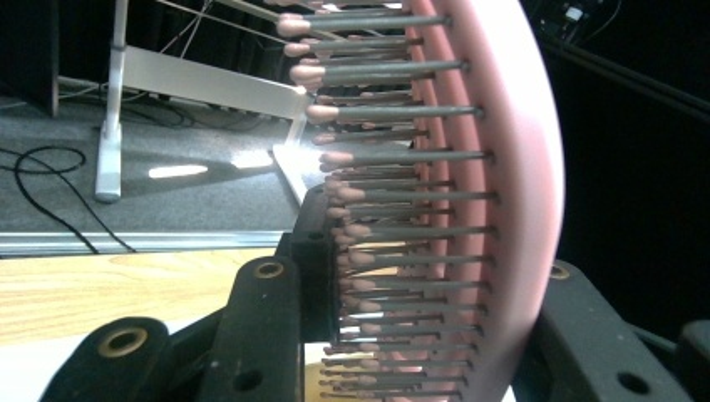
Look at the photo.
Identify the one closer to the camera: the brush at (469, 208) or the point at (25, 99).
Answer:
the brush at (469, 208)
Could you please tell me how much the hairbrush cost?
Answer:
Sorry, the photo can't show its price.
How do the point at (238, 81) and the point at (689, 118) compare, which is closer to the camera?
Answer:
the point at (689, 118)
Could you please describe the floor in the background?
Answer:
The floor in the background is grey and looks carpeted, with some dark cables lying on it.
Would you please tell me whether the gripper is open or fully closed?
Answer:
The gripper is partly open, with its jaws apart on either side of the hairbrush.
What distance separates the point at (570, 39) from the camera?
Answer:
3.8 ft
please estimate depth for the point at (673, 56)
Answer:
3.1 ft
